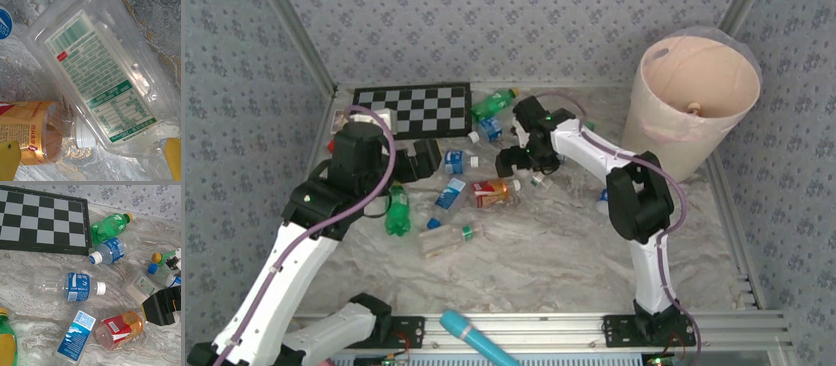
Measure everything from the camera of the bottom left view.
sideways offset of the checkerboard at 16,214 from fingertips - 21.3 cm to the left
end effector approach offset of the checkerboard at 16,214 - 39.2 cm
